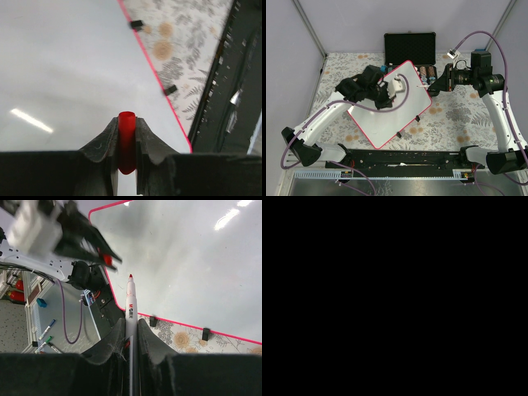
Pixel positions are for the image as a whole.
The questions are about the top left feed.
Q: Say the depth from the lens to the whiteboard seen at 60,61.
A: 237 mm
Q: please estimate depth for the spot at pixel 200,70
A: 377 mm
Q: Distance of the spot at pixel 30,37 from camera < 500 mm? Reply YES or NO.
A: YES
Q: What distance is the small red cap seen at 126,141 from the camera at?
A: 110 mm
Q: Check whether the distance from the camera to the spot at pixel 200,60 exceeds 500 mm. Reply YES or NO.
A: NO
